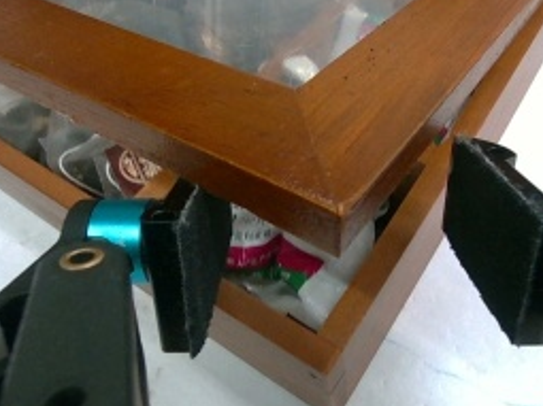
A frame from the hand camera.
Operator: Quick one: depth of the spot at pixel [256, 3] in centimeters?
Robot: 17.7
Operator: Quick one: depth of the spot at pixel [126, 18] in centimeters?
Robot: 18.2
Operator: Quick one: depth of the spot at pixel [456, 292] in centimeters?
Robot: 15.2
